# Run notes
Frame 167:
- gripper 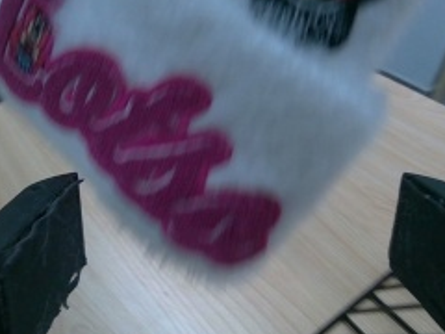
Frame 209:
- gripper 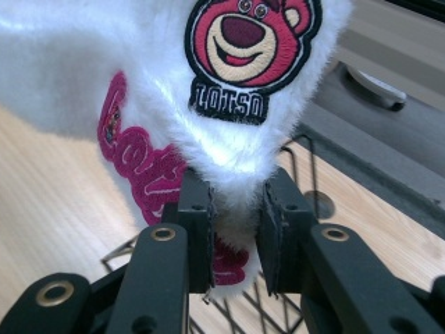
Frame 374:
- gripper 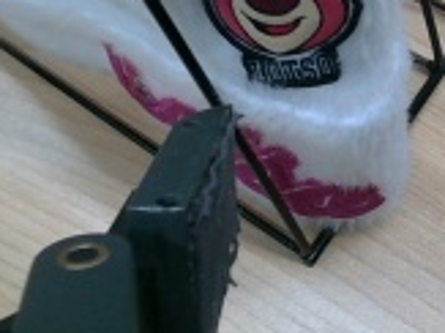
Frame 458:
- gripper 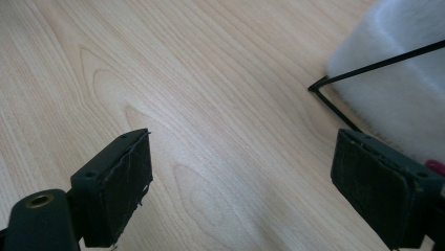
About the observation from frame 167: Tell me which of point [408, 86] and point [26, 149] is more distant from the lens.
point [408, 86]
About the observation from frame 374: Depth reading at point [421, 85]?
about 22.9 centimeters
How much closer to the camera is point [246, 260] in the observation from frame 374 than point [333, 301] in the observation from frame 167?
10.0 centimeters
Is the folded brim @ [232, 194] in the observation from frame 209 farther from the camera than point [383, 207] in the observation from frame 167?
no
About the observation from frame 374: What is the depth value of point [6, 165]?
about 23.1 centimeters
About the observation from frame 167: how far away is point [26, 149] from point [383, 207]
about 35.9 centimeters
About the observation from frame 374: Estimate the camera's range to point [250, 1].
about 13.1 centimeters
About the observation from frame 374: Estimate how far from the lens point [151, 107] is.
about 19.9 centimeters
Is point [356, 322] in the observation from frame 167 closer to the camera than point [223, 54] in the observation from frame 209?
no
